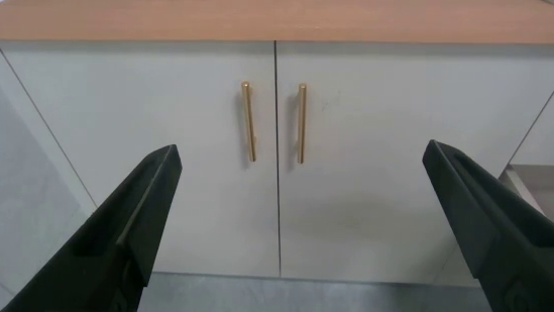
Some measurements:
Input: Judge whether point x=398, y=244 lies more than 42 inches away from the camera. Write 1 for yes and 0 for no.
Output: 0
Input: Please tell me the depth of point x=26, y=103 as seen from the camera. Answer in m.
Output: I'd say 0.54 meters.
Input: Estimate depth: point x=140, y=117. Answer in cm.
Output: The depth is 54 centimeters.
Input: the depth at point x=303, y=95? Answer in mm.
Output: Around 473 millimeters.
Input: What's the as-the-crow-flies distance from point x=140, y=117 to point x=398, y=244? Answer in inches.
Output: I'd say 24 inches.
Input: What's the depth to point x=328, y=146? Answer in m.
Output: It's 0.56 meters away.
